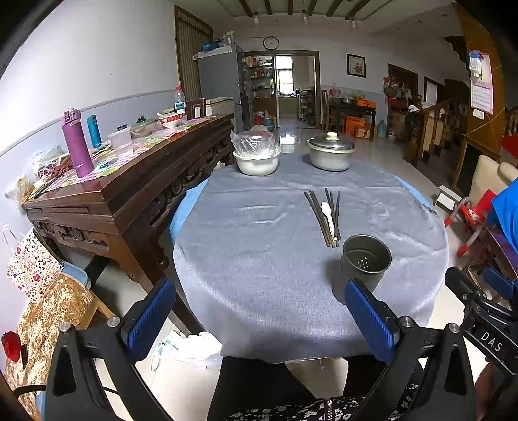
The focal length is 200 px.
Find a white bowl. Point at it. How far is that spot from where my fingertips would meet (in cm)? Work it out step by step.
Where the fingertips would meet: at (258, 274), depth ≈ 13.1 cm
White bowl: at (249, 165), depth ≈ 70.0 cm
Ahead = object depth - fingertip depth = 70.0 - 13.1 = 56.9 cm
Right of the fingertips ≈ -3.4 cm
Down from the fingertips ≈ -23.9 cm
Distance = √(ahead² + right² + down²) = √(56.9² + (-3.4)² + (-23.9)²) = 61.8 cm
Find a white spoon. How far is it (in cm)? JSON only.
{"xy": [326, 209], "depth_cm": 50.6}
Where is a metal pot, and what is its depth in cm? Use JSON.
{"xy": [330, 151], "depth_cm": 67.9}
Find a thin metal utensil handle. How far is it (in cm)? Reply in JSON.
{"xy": [306, 195], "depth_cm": 58.6}
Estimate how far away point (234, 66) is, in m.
2.308
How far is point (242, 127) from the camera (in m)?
2.927
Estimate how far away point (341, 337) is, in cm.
25.7
